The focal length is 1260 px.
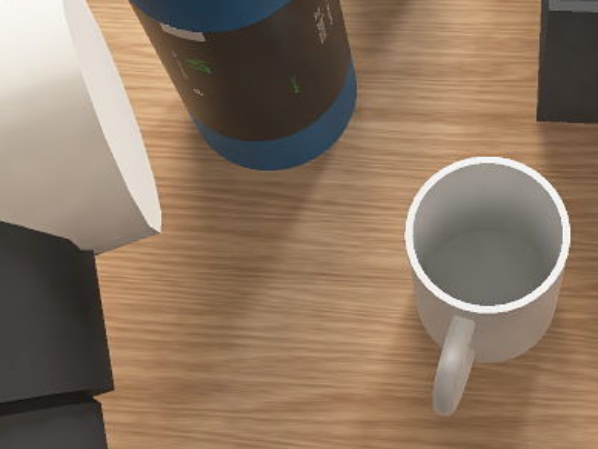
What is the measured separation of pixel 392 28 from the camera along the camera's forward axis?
0.666 meters

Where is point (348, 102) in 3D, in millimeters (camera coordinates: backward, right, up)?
(-635, 25, 62)

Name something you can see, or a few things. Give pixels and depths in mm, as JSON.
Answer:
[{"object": "mug", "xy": [485, 260], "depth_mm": 615}]

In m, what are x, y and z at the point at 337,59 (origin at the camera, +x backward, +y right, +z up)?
(-0.587, 0.018, 0.077)

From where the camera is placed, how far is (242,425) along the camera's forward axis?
61.0 cm

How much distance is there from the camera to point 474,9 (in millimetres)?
663

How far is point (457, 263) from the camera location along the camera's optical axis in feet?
2.022

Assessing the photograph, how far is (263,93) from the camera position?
561mm

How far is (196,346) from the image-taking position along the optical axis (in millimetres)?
625

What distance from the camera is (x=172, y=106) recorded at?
0.668 metres

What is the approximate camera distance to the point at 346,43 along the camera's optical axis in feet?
1.983
